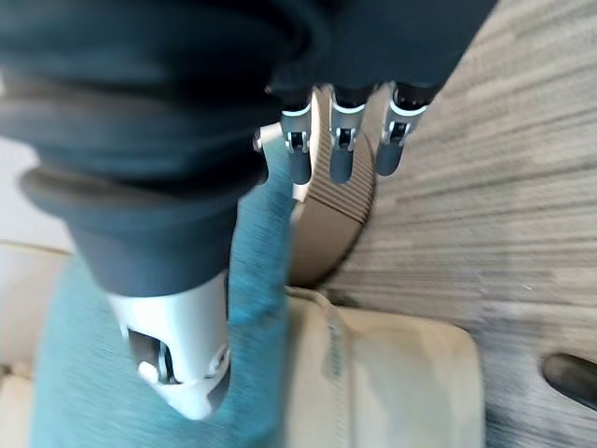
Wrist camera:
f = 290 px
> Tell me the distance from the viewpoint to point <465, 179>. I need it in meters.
0.604 m
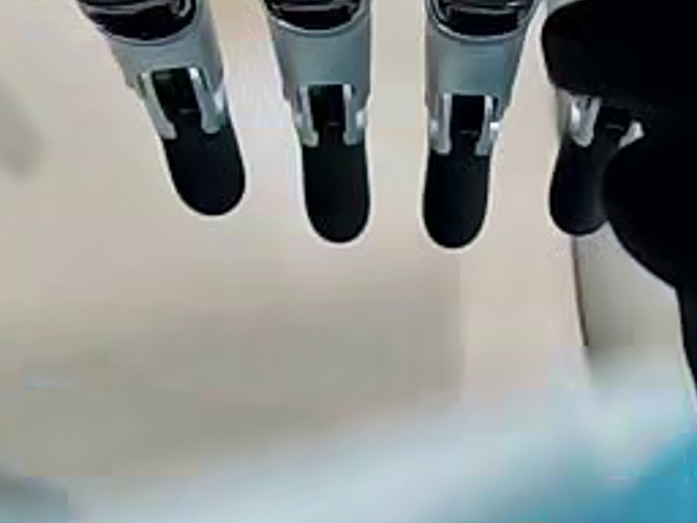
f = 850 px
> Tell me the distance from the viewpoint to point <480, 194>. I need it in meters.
0.190 m
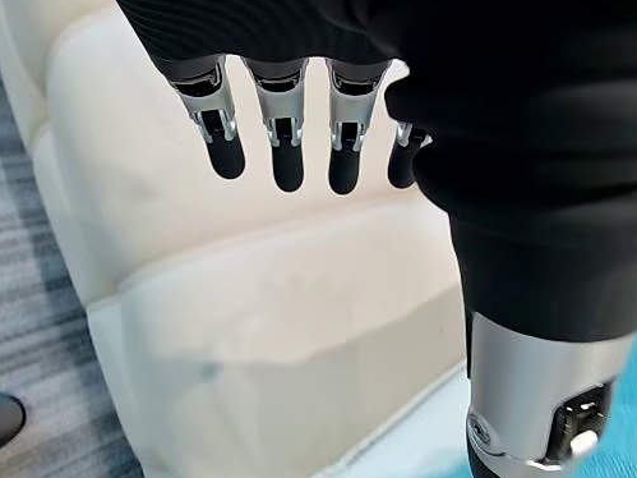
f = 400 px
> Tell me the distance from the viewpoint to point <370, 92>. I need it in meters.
0.148 m
